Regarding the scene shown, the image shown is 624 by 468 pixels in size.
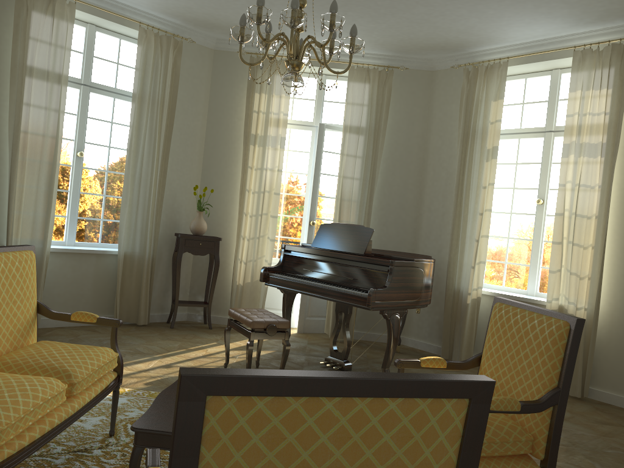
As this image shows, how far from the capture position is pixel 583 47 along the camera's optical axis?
552 cm

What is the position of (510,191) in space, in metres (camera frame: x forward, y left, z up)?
(6.32, -2.32, 0.50)

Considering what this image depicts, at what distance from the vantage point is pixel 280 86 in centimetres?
672

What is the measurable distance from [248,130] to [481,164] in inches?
111

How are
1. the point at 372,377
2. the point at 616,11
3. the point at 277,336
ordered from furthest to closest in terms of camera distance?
1. the point at 616,11
2. the point at 277,336
3. the point at 372,377

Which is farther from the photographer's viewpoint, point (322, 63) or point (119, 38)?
point (119, 38)

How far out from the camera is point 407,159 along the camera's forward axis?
6.86m

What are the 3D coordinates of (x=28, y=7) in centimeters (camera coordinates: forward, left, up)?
(526, 276, 221)

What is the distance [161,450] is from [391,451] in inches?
92.8

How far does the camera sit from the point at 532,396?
2.55 metres

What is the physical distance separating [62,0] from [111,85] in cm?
110

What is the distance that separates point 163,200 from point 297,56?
4.06 meters

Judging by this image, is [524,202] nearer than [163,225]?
Yes

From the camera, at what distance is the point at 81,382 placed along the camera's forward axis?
2657 millimetres

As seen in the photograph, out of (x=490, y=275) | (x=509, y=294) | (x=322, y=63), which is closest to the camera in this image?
(x=322, y=63)

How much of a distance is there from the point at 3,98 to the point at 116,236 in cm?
195

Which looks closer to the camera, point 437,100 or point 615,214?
point 615,214

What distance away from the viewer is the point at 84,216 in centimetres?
628

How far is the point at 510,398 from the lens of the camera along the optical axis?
2.35 metres

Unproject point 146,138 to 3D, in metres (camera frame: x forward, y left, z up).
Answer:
(6.21, 1.90, 1.10)

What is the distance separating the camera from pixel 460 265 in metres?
6.22

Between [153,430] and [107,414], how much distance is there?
1.60 m

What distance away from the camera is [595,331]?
5.13m
